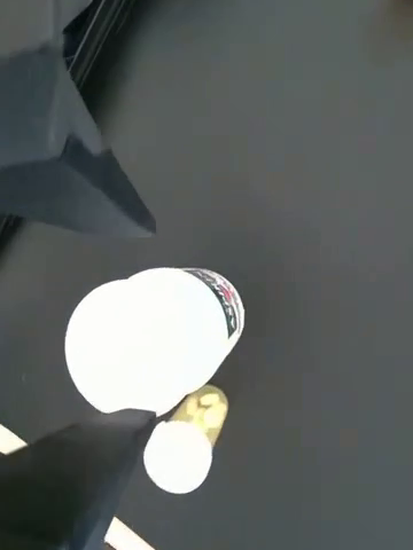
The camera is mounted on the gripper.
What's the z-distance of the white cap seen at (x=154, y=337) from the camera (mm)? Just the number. 111
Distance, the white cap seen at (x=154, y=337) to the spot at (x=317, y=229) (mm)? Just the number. 112
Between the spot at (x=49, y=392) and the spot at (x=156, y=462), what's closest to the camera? spot at (x=156, y=462)
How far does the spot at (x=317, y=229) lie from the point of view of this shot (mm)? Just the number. 187
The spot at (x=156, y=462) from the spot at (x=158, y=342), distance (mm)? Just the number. 64
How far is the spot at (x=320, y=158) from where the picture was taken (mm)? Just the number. 185
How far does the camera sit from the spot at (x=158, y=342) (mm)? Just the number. 111
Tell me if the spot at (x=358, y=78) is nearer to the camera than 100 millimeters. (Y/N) N
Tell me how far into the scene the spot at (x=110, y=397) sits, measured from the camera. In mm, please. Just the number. 112
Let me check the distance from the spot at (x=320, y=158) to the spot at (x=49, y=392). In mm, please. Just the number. 205
